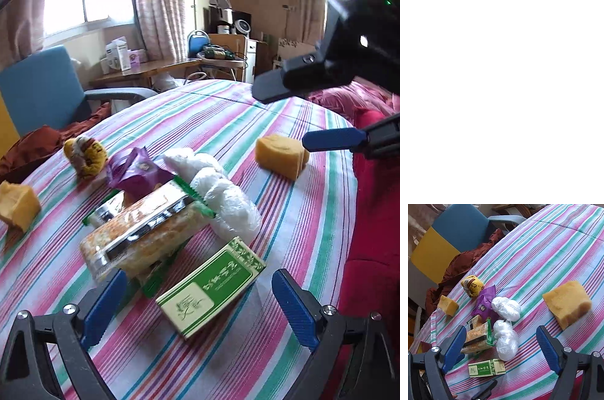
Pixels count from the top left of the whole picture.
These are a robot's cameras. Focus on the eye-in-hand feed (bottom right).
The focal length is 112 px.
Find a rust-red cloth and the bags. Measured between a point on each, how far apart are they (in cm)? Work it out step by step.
Rust-red cloth: pixel (467, 259), depth ≈ 55.3 cm
Bags: pixel (506, 308), depth ≈ 21.3 cm
Offset across the image ≈ 28.8 cm
Depth offset = 55.3 - 21.3 = 34.0 cm
Distance = √(offset across the image² + depth offset²) = √(28.8² + 34.0²) = 44.6 cm
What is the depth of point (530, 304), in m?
0.222
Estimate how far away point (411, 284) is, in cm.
86.7
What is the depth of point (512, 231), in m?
0.424
